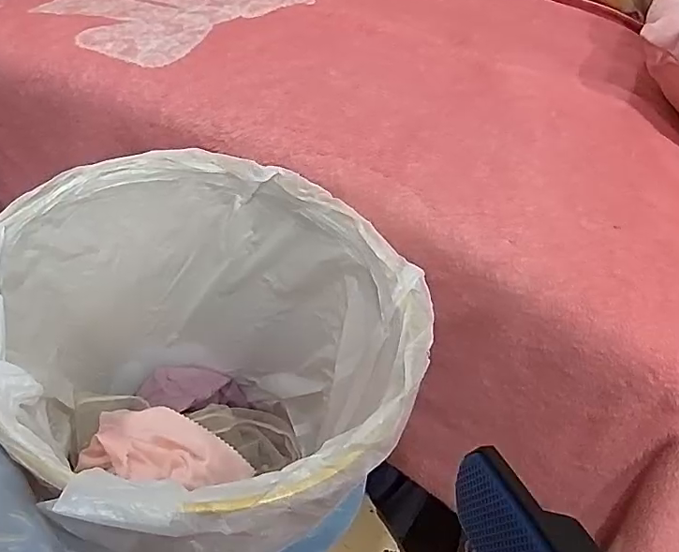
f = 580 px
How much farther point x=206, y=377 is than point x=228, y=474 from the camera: 0.101 m.
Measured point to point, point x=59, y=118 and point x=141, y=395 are 0.244 m apart.
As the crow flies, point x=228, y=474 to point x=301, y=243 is 0.166 m.
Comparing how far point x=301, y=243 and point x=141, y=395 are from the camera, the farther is point x=141, y=395.
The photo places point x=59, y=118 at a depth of 0.431 m.
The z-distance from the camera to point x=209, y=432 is 0.389 m.
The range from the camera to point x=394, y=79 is 0.469 m.
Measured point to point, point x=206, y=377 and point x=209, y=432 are 0.096 m apart.
